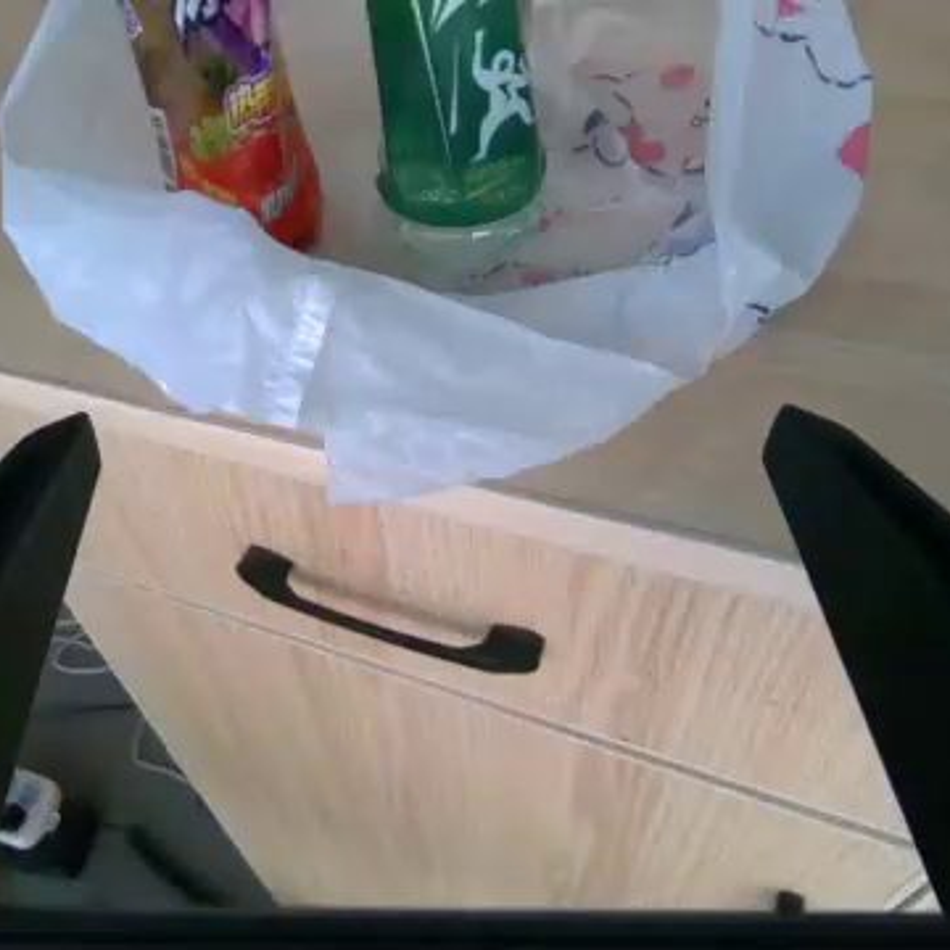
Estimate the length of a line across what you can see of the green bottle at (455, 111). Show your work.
Actual size ≈ 5.4 cm
Edges: (384, 116), (532, 107)
Size in pixels = √((532 - 384)² + (116 - 107)²) = 148 px
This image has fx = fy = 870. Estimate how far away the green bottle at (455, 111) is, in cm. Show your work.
Distance from the camera = focal length · actual size / size in pixels = 870 · 5.4 / 148 = 31.7 cm
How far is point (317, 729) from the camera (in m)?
0.568
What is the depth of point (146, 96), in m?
0.332
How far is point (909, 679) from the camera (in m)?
0.094
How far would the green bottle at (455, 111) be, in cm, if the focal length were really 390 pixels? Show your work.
Distance from the camera = focal length · actual size / size in pixels = 390 · 5.4 / 148 = 14.2 cm
